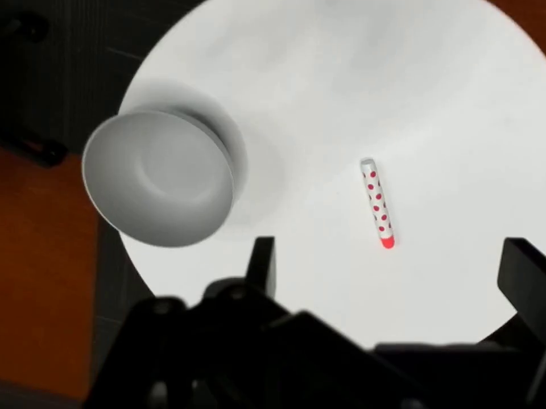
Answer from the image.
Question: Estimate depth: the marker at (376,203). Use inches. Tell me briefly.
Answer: Close to 20.6 inches.

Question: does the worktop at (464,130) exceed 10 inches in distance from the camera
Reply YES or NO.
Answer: YES

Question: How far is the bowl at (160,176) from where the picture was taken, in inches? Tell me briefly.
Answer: About 21.7 inches from the camera.

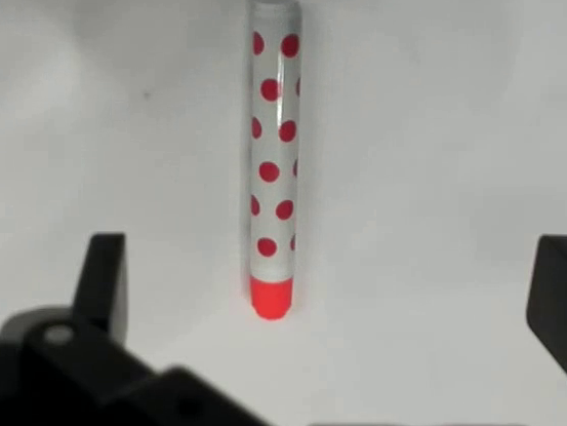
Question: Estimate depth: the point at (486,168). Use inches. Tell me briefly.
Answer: Close to 12.4 inches.

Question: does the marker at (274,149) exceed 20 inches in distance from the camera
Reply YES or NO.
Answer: NO

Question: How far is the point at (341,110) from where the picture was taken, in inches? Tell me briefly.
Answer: About 11.5 inches from the camera.

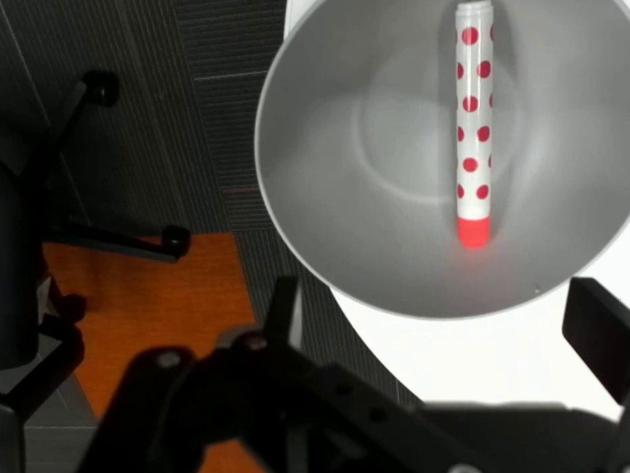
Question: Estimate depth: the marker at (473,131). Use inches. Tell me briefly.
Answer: Close to 9.9 inches.

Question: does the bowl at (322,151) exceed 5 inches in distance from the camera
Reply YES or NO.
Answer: YES

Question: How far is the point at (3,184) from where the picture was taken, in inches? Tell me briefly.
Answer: About 26.7 inches from the camera.

